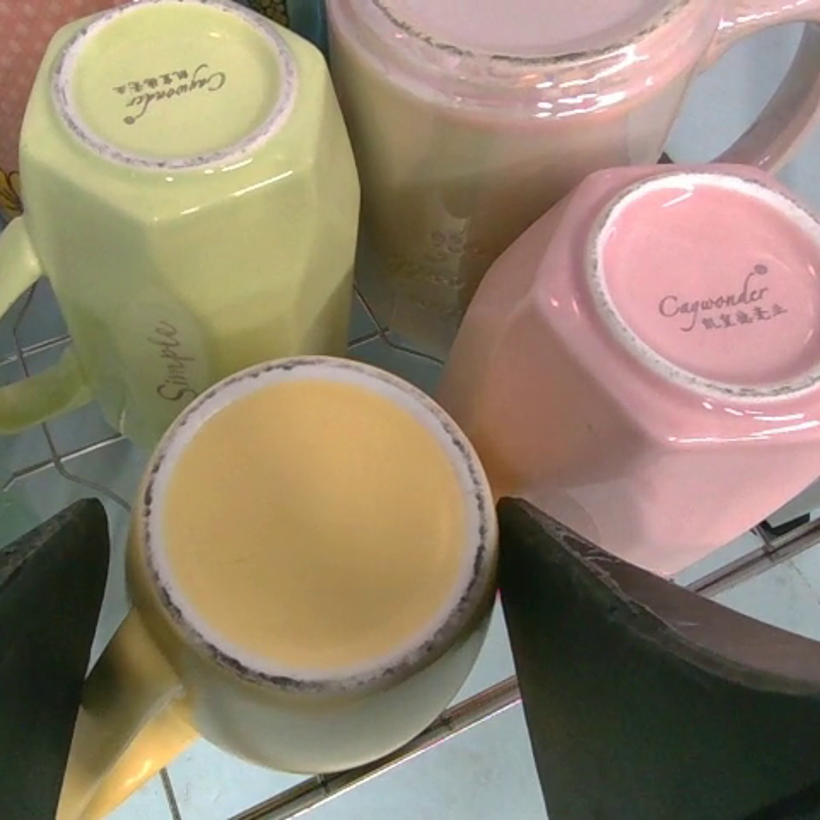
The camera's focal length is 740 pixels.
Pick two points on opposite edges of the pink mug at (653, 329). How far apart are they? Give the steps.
Actual span ≈ 6.7 cm
Edges: (570, 193), (767, 514)
Span in pixels = √((767 - 570)² + (514 - 193)²) = 377 px
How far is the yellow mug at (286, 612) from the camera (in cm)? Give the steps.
Actual span ≈ 5.6 cm
Edges: (127, 568), (472, 665)
Span in pixels = √((472 - 127)² + (665 - 568)²) = 358 px
Distance from the camera = focal length · actual span / span in pixels = 740 · 5.6 / 358 = 11.6 cm
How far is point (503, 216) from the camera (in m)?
0.169
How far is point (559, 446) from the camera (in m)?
0.131
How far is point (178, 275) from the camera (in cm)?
14.2
